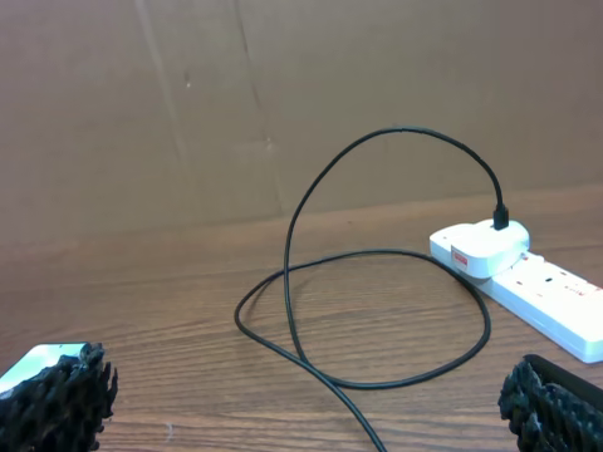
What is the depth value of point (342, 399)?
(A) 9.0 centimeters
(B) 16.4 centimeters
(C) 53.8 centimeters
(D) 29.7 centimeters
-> D
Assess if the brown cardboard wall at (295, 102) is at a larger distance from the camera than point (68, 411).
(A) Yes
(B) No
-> A
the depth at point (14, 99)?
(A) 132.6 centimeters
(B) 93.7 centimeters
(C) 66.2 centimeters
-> C
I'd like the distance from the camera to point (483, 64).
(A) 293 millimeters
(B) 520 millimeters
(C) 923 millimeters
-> B
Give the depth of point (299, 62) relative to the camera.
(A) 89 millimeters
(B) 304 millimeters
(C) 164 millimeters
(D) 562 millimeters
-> D
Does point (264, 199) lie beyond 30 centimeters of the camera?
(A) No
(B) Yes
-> B
